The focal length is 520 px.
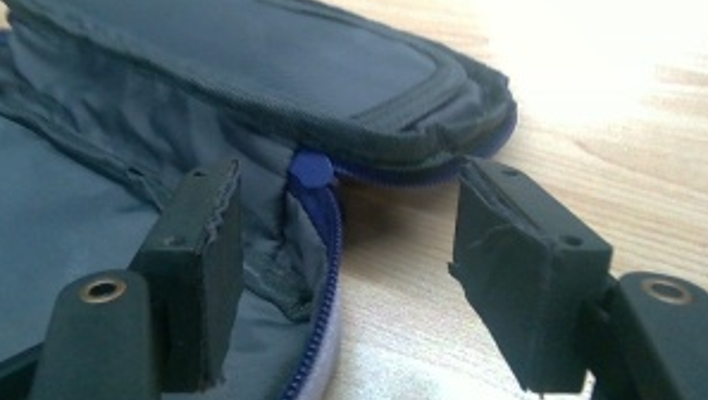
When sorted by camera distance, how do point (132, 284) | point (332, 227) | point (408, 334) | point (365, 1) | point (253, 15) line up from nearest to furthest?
point (132, 284)
point (332, 227)
point (408, 334)
point (253, 15)
point (365, 1)

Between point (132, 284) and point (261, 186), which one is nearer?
point (132, 284)

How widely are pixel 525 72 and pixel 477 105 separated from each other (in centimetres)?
7.3

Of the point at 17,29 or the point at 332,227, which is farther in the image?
the point at 17,29

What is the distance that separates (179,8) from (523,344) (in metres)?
0.213

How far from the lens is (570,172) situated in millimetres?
191

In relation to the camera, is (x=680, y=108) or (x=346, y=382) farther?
(x=680, y=108)

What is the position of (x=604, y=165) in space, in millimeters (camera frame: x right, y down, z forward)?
(89, -13, 193)

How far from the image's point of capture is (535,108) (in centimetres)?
21.1

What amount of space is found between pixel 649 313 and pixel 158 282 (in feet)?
0.201

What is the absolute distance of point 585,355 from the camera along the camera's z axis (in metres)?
0.076

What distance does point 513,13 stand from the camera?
249mm

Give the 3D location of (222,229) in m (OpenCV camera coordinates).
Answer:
(-0.020, 0.004, 0.078)

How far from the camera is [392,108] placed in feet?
0.524

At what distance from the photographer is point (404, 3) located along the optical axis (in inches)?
10.04

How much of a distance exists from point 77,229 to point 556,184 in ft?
0.548

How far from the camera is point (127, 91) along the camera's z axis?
0.591 feet

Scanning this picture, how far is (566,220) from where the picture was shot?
78 mm

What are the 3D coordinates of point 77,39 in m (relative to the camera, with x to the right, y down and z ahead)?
(-0.104, -0.061, 0.183)

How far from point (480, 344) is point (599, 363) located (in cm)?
8.5

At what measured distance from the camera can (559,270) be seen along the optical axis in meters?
0.072

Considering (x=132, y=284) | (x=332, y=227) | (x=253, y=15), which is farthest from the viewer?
(x=253, y=15)

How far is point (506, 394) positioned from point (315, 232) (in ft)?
0.223
